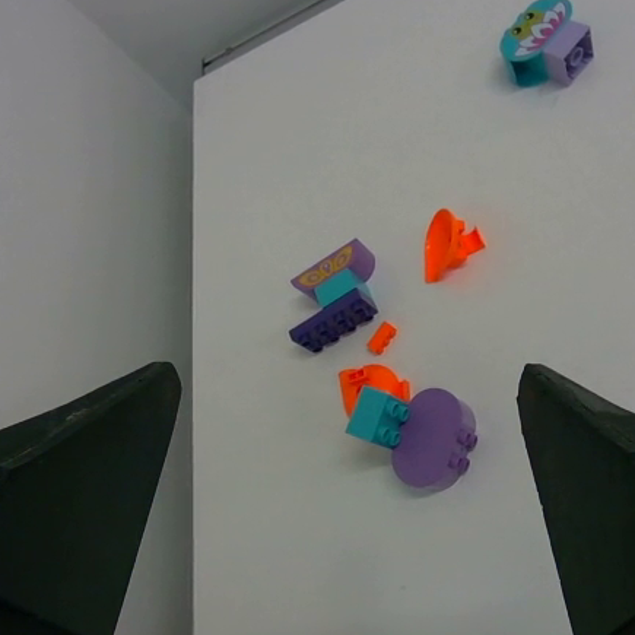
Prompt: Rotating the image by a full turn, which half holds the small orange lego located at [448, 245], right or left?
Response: right

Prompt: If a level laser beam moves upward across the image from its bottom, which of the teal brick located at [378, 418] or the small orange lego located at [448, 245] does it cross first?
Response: the teal brick

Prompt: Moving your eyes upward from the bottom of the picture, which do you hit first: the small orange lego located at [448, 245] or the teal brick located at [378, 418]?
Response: the teal brick

